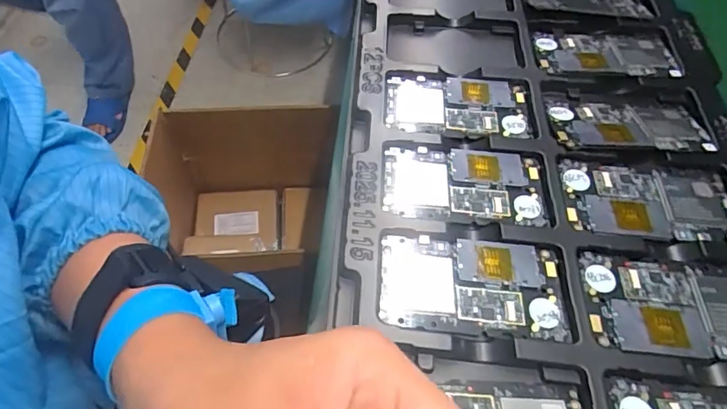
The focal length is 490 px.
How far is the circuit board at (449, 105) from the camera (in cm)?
45.0
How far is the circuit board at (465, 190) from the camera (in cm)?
39.9
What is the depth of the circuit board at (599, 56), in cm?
47.7
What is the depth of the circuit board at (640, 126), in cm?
42.7
